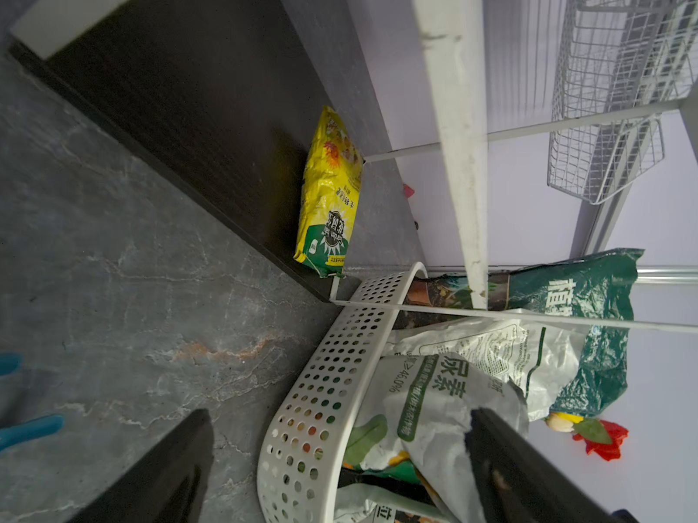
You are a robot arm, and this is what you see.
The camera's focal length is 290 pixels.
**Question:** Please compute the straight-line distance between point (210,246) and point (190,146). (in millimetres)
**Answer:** Looks like 64 mm.

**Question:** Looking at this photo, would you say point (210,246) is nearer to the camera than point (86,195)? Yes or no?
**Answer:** No

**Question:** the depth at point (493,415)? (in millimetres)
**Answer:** Maybe 93 mm.

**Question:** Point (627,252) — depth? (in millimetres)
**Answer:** 356 mm, roughly.

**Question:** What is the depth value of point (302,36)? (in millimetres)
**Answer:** Maybe 310 mm.

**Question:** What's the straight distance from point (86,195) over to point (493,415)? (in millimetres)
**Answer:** approx 199 mm

